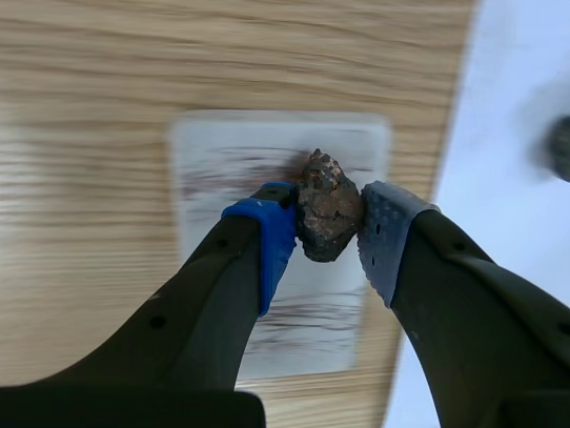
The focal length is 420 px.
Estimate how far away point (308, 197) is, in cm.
13.7
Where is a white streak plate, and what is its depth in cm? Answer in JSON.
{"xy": [226, 156], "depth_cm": 11.6}
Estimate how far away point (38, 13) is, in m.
0.10
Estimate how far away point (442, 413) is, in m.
0.10
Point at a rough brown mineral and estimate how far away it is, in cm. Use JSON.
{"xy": [326, 206], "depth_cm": 13.7}
